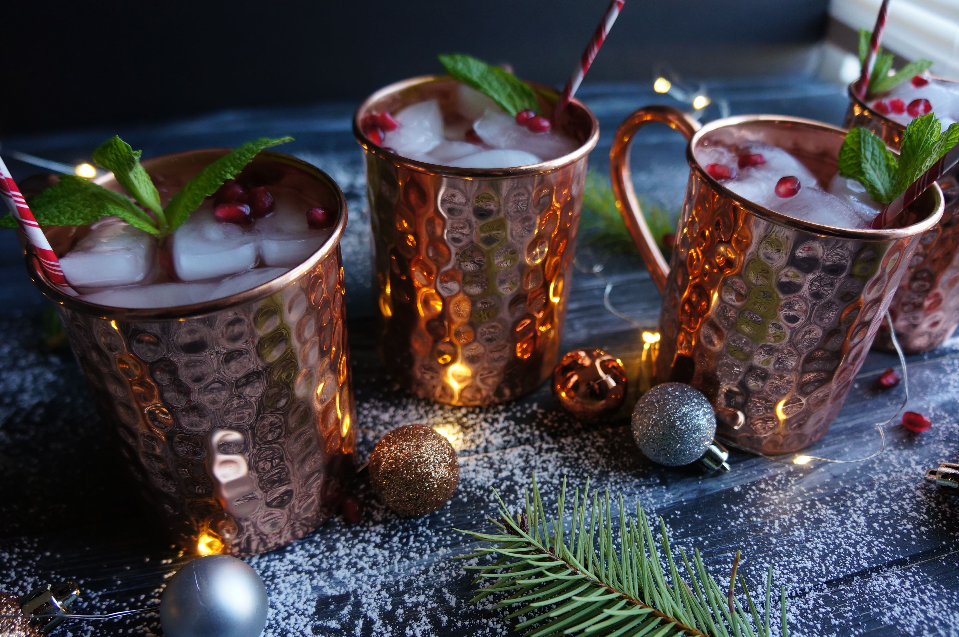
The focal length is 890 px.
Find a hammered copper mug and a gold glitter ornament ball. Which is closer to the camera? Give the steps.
Hammered copper mug: at (228, 383), depth: about 24.7 cm
Gold glitter ornament ball: at (413, 470), depth: about 28.5 cm
Depths: 24.7 < 28.5
Closer to the camera: hammered copper mug
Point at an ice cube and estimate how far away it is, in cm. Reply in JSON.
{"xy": [521, 136], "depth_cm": 32.5}
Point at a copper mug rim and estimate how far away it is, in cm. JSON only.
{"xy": [217, 301], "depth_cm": 23.3}
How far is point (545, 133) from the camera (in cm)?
32.8
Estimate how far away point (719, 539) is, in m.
0.293
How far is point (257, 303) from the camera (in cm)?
24.0
